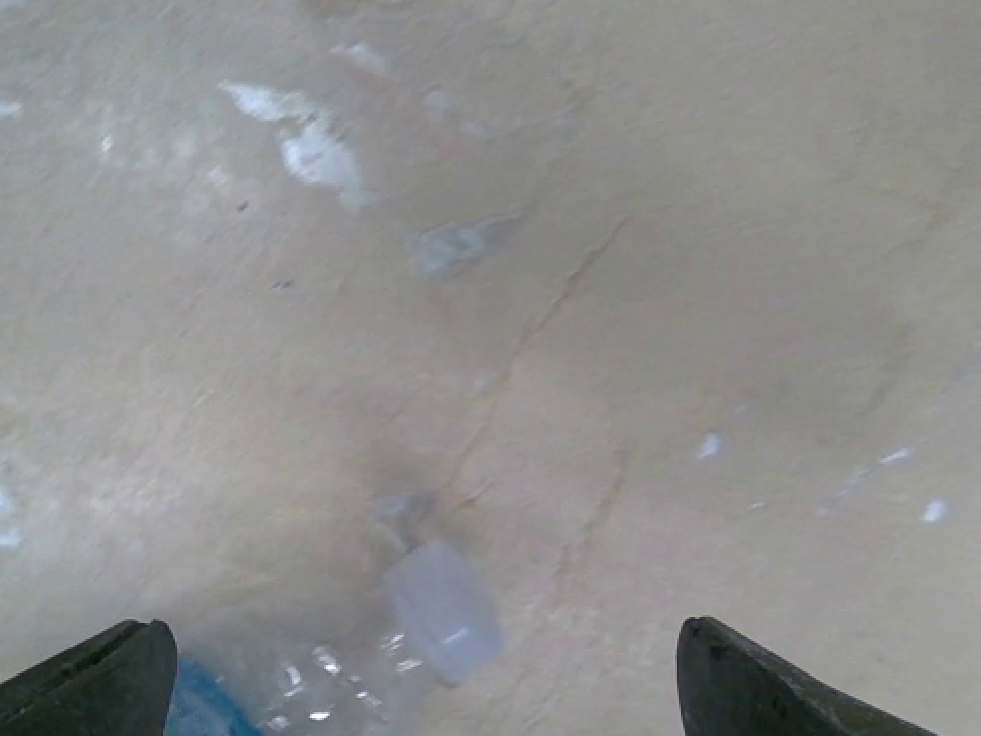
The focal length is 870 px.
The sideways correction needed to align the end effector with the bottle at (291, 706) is 4.2 centimetres to the left.
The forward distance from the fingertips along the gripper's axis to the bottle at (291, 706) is 3.7 centimetres.
